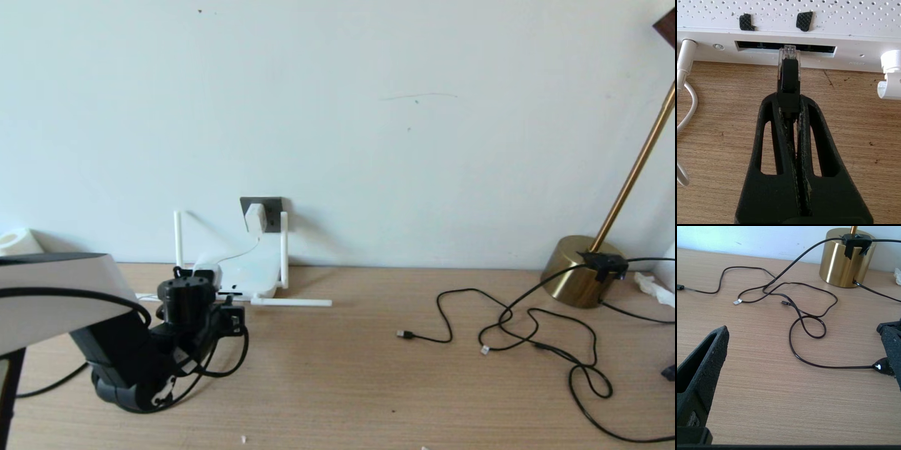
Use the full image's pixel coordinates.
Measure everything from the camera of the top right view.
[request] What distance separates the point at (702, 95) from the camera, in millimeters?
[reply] 160 millimeters
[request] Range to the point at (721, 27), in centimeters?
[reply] 12 centimeters
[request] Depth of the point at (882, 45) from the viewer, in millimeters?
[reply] 124 millimeters
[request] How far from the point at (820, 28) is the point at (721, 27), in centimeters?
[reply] 5 centimeters
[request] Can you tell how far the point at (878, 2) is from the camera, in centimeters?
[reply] 12 centimeters
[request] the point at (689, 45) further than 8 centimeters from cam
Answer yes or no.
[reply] yes
